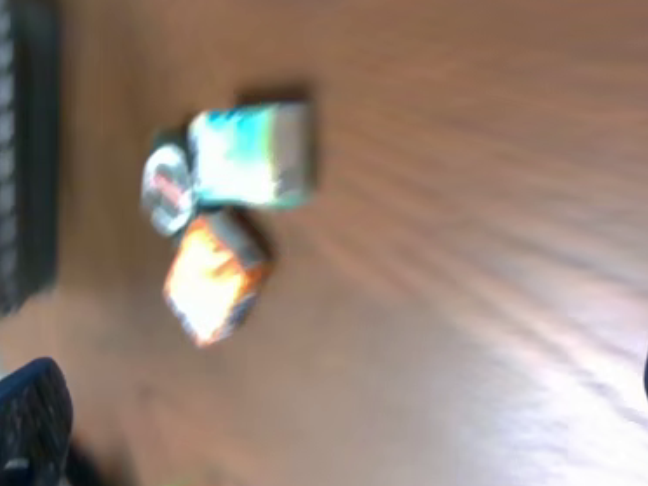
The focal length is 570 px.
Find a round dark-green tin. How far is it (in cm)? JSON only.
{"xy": [168, 185], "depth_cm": 38.0}
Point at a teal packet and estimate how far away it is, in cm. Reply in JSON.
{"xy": [255, 154], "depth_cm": 29.8}
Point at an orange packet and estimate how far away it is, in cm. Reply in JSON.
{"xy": [215, 276], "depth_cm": 34.3}
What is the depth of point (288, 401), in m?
0.35
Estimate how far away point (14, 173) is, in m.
0.56
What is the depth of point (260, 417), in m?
0.38
